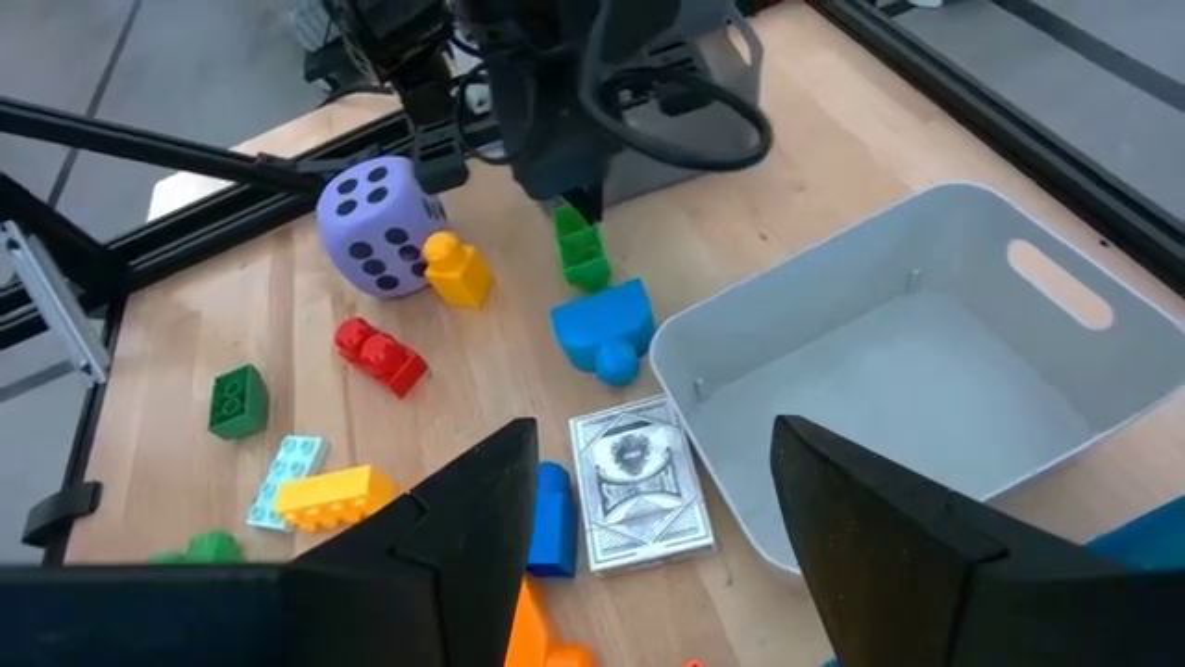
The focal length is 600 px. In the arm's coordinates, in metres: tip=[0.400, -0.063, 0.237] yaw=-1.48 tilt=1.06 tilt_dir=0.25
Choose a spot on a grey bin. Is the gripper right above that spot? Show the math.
Grey bin: pixel (963, 195)
Spot straight below the gripper: below the image
Gap right in the image ≈ 0.144 m
Gap up in the image ≈ 0.195 m
Image right, in the arm's axes = (cos(yaw), sin(yaw)) = (cos(-1.48), sin(-1.48)) = (0.091, -0.996)
Image up, in the arm's axes = (-sin(yaw), cos(yaw)) = (0.996, 0.091)
Move = gap right · image right + gap up · image up = 0.144 · (0.091, -0.996) + 0.195 · (0.996, 0.091) = (0.207, -0.126) m
Goal = tip + move = (0.400, -0.063) + (0.207, -0.126) = (0.607, -0.189) m
Distance to move = √(0.207² + (-0.126)²) = 0.242 m
Lined up (within 0.02 m)? 0.242 ≥ 0.02, so no
